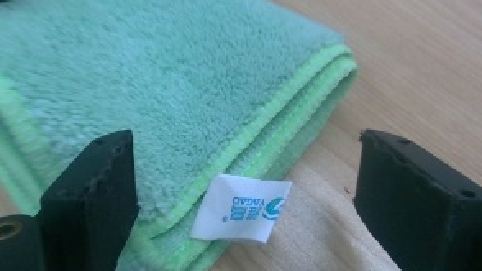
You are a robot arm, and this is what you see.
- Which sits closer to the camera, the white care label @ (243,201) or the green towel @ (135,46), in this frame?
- The white care label is nearer.
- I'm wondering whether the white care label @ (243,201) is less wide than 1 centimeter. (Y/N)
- N.
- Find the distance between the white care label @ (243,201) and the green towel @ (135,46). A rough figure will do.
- About 7 centimeters apart.
